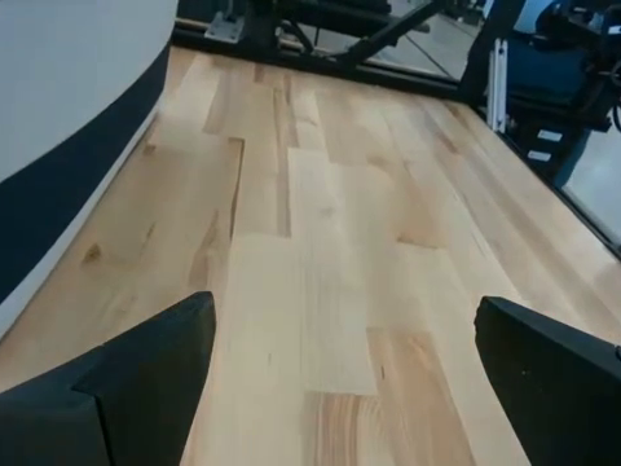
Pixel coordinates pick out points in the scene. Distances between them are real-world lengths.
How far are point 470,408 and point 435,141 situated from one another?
1.273 feet

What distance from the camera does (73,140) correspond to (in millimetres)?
226

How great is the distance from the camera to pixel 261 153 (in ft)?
1.372

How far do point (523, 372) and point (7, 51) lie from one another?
0.615 ft

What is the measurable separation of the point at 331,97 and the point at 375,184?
222 mm

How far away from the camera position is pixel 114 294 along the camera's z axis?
24.3 centimetres

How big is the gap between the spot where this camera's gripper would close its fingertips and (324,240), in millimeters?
221

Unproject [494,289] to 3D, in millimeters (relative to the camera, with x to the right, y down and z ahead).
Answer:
(145, 44, 328)

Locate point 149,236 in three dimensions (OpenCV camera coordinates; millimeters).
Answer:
(-111, 2, 288)

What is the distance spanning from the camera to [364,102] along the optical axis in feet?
1.988

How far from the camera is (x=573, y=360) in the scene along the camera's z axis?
2.79 inches

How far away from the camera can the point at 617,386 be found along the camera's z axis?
62 millimetres

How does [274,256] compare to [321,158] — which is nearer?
[274,256]

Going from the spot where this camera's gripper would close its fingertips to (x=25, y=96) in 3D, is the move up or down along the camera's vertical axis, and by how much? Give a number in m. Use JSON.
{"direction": "up", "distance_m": 0.075}

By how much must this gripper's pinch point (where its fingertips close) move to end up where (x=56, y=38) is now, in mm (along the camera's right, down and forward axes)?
(-118, -103, 67)

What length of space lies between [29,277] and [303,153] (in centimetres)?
28.2

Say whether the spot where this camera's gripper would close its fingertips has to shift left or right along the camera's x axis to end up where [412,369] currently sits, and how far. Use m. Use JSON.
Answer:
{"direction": "right", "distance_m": 0.051}

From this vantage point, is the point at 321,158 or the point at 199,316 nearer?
the point at 199,316

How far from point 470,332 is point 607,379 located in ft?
0.762

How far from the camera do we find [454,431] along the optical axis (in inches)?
8.73

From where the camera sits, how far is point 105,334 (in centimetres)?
22.1

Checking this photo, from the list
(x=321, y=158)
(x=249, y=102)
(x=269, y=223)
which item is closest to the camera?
(x=269, y=223)

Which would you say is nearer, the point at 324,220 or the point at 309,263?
the point at 309,263

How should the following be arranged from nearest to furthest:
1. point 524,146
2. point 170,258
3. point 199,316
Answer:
point 199,316 < point 170,258 < point 524,146

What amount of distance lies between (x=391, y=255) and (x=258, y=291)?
0.118 metres

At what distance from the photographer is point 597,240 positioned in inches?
17.00

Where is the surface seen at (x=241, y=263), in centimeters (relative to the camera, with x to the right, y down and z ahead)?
(-4.8, 2.1, 28.7)
